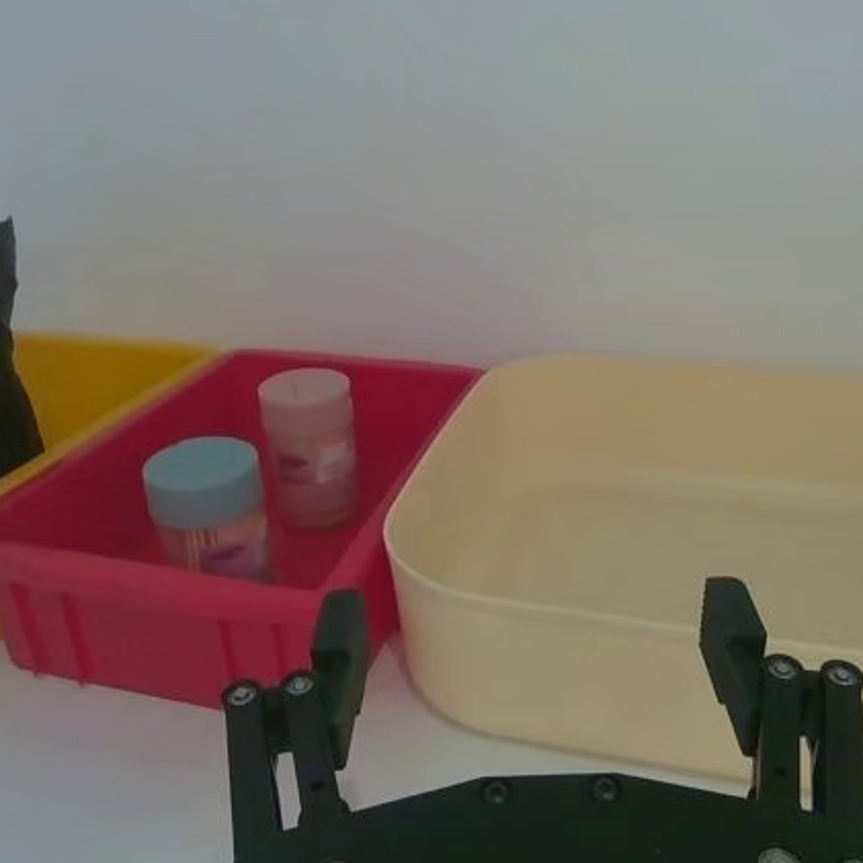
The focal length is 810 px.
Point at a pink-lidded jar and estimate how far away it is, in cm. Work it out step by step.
Position in the image: (306, 406)
Edge pixels: (301, 371), (323, 525)
Span in the image = √((323 - 301)² + (525 - 371)²) = 156 px
Real span ≈ 8.7 cm
Depth = focal length · real span / span in the image = 810 · 8.7 / 156 = 45.2 cm
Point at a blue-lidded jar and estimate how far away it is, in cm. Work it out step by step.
Position in the image: (206, 478)
Edge pixels: (153, 518), (263, 505)
Span in the image = √((263 - 153)² + (518 - 505)²) = 111 px
Real span ≈ 4.7 cm
Depth = focal length · real span / span in the image = 810 · 4.7 / 111 = 34.3 cm
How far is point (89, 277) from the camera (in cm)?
61.3
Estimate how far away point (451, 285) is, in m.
0.54
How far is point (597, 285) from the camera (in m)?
0.51
